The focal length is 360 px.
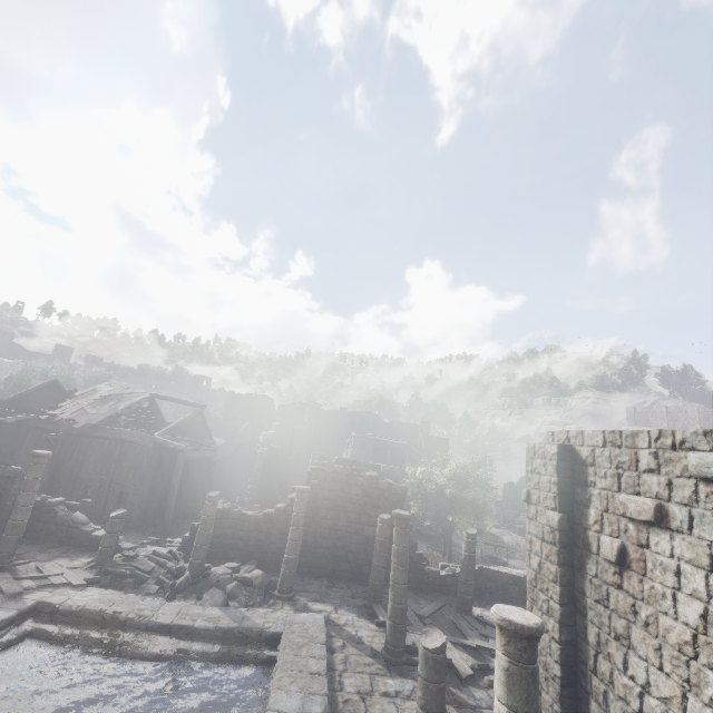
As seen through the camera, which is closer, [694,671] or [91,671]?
[694,671]

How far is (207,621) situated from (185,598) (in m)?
2.37

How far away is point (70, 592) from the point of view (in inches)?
429

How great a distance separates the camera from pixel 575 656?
7172 millimetres

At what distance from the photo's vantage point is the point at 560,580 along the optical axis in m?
7.45

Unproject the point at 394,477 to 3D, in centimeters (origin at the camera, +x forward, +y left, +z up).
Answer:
(2356, -254, -799)

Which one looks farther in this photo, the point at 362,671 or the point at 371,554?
the point at 371,554

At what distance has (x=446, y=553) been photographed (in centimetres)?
3114

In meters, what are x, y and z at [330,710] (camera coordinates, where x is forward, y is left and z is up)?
(7.99, 0.59, -7.93)

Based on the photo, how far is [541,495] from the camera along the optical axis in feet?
27.4

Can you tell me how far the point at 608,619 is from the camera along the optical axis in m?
6.48

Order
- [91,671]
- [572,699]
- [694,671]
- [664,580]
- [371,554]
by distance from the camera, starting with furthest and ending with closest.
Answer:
1. [371,554]
2. [91,671]
3. [572,699]
4. [664,580]
5. [694,671]

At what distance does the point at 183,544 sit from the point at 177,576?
2609mm

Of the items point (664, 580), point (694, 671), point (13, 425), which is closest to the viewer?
point (694, 671)

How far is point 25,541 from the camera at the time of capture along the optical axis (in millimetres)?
15117

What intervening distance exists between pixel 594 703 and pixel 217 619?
9656mm

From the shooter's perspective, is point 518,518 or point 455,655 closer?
point 455,655

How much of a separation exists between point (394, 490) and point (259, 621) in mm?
8009

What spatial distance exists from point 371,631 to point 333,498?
581cm

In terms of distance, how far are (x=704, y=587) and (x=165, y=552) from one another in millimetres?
16509

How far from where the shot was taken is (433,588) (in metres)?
16.4

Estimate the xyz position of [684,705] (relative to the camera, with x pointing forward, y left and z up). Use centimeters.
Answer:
(507, -467, -497)

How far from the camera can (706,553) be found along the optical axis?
16.8 ft
